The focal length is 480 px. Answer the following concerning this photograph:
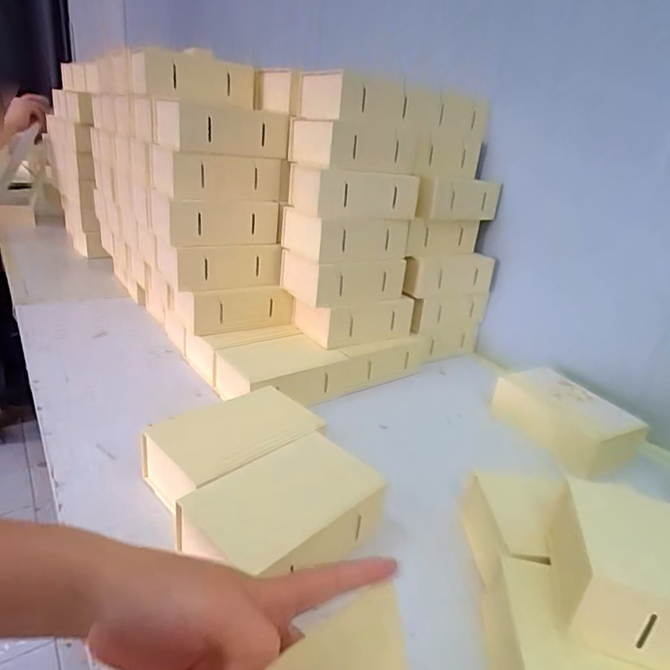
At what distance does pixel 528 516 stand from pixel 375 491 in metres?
0.135

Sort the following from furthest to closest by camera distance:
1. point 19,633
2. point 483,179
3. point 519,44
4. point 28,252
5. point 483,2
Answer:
point 28,252 > point 483,179 > point 519,44 > point 483,2 > point 19,633

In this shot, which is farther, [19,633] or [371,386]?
[371,386]

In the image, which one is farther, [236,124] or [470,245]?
[470,245]

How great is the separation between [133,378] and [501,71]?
730 millimetres

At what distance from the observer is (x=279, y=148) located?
0.691 m

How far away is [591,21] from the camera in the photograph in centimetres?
68.3

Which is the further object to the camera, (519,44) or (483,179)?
(483,179)

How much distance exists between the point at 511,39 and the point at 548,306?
1.344ft

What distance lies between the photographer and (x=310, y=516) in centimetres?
40.8

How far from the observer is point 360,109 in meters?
0.659

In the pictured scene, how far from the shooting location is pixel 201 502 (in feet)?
1.313

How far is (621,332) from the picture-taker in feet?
2.349

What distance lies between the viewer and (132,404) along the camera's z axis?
1.982 ft

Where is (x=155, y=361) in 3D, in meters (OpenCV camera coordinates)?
(-0.273, 0.041, 0.728)

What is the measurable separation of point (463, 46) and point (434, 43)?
0.185 ft

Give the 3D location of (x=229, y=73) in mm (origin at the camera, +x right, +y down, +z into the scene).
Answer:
(-158, -392, 715)

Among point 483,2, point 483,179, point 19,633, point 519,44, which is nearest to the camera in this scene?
point 19,633

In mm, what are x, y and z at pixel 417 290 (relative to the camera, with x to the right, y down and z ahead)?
(132, -71, 769)

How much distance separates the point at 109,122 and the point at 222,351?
531 mm

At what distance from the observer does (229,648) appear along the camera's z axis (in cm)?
19.4

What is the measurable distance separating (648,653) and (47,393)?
0.663 metres

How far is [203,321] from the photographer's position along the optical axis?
679 millimetres
